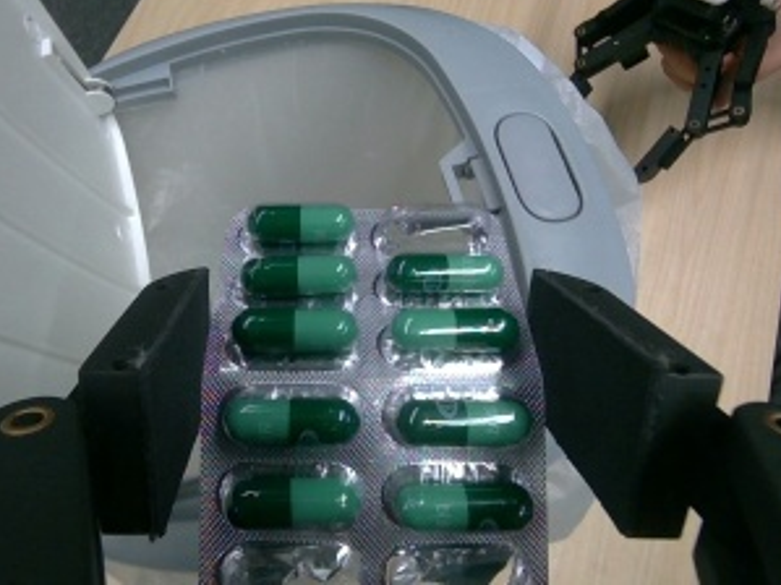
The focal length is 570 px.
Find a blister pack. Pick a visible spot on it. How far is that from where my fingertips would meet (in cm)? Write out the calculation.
Where the fingertips would meet: at (367, 309), depth ≈ 11.4 cm
Blister pack: at (374, 424), depth ≈ 8.4 cm
Ahead = object depth − fingertip depth = 8.4 − 11.4 = -3.0 cm
Right of the fingertips ≈ -0.1 cm
Down from the fingertips ≈ 1.5 cm
Straight-line distance = √(ahead² + right² + down²) = √((-3.0)² + (-0.1)² + 1.5²) = 3.4 cm
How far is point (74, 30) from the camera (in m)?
1.500
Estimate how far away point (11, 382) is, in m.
0.141
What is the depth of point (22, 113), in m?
0.170
